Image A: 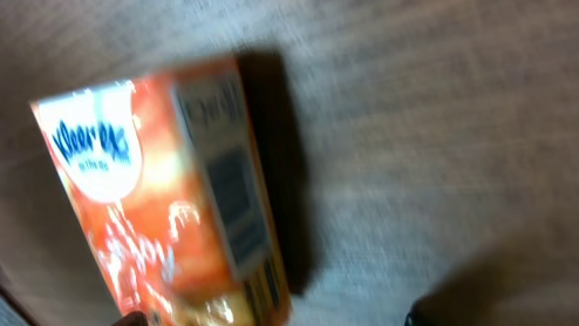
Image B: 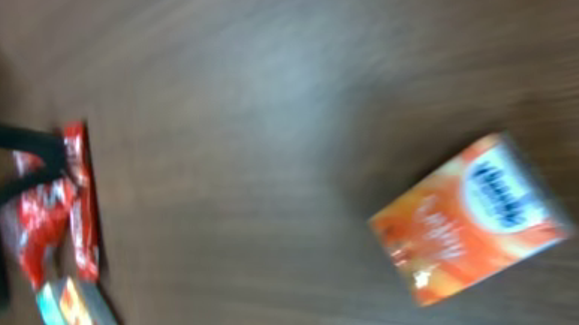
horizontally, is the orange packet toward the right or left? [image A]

left

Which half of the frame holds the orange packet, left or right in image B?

right

